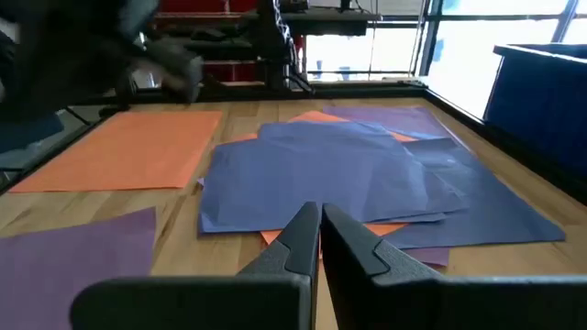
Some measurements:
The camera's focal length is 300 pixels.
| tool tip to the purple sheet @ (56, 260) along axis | 13.8 cm |
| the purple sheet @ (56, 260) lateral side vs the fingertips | Left |
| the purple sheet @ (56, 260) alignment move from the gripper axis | 24.0 cm left; 13.0 cm down |
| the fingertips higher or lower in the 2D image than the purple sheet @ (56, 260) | Higher |
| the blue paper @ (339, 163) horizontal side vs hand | Right |
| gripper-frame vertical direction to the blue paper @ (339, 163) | Down |
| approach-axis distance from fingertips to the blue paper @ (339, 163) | 32.3 cm |
